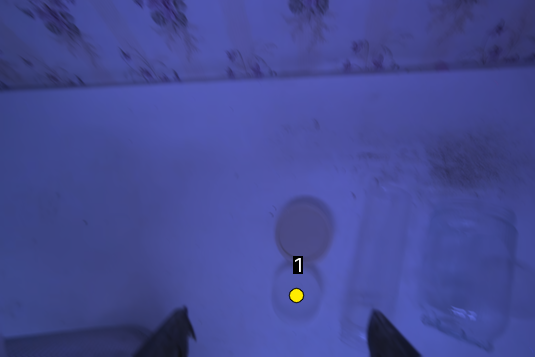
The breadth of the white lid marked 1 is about 2.7 inches.
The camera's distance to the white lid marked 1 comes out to 12.3 inches.
